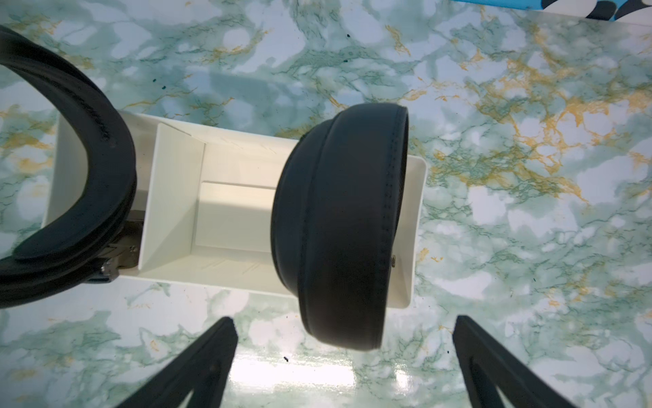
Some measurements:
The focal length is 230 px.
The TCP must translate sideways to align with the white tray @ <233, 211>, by 0.114 m left.
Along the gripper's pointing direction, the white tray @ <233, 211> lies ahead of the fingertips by 0.149 m.
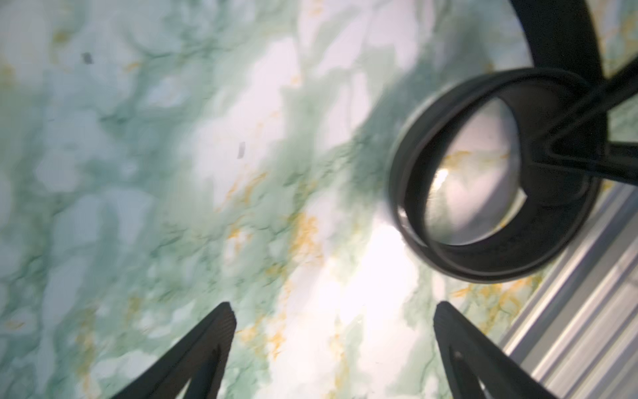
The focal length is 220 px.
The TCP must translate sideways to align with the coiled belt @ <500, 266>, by 0.112 m right.
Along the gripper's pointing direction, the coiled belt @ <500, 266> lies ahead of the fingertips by 0.047 m.
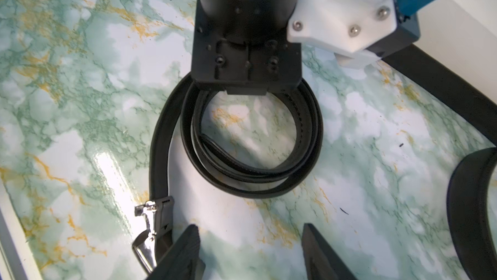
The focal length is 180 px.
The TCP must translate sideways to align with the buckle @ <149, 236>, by 0.079 m left.
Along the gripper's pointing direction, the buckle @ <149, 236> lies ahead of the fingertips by 0.034 m.
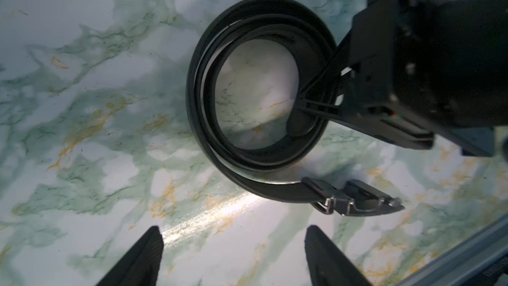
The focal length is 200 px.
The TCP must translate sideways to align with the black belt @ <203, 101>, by 0.021 m left.
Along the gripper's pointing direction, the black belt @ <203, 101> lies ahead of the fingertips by 0.089 m.
